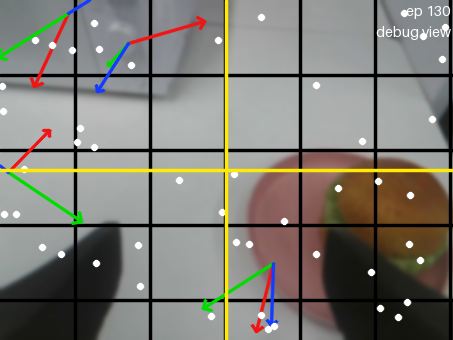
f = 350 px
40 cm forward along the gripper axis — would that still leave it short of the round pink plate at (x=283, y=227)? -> no
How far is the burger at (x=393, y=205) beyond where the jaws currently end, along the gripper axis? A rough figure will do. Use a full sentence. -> Projected onto the approach axis, the distance from the fingertips to the burger at (x=393, y=205) comes to 16 cm.
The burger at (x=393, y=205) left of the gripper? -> no
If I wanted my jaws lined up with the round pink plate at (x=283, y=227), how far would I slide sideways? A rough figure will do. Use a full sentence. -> The left/right displacement of the round pink plate at (x=283, y=227) relative to the tool tip is 7 cm to the right.
